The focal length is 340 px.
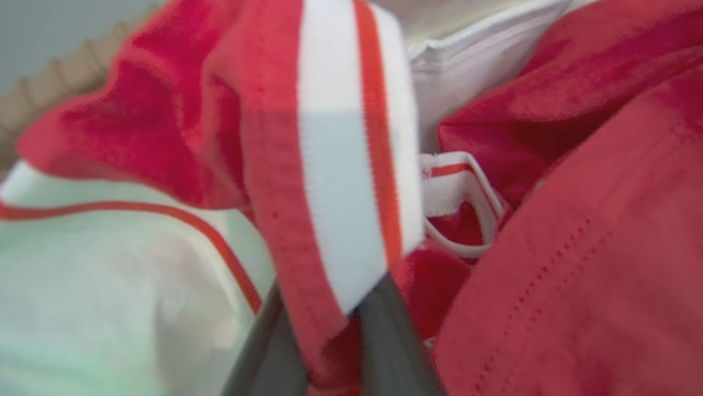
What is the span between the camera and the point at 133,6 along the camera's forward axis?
202 mm

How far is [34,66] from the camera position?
19.3 cm

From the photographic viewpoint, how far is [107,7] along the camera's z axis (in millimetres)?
201

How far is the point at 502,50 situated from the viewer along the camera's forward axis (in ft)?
0.379

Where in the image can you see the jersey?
[193,120]

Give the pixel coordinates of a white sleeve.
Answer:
(75, 286)

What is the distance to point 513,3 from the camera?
4.17 inches

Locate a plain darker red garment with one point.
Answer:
(629, 238)

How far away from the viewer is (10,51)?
0.191m

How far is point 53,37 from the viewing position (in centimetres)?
19.5

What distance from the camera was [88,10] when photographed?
199 mm
